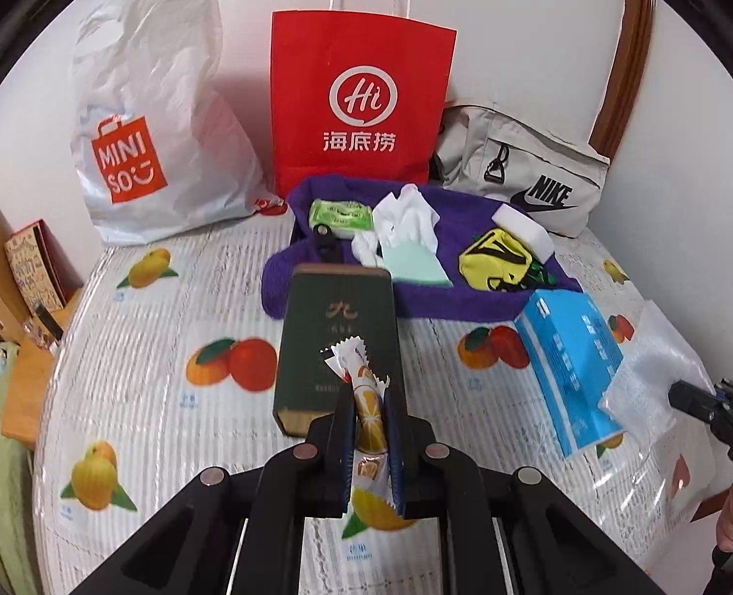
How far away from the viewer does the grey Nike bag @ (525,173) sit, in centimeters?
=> ~38.6 cm
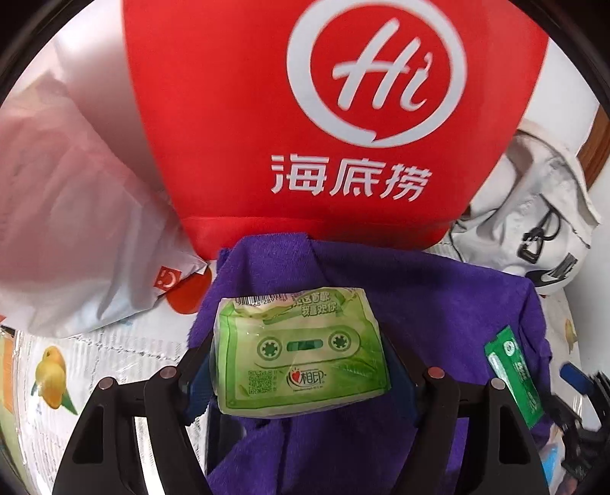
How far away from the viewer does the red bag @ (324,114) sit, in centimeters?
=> ~8.9 cm
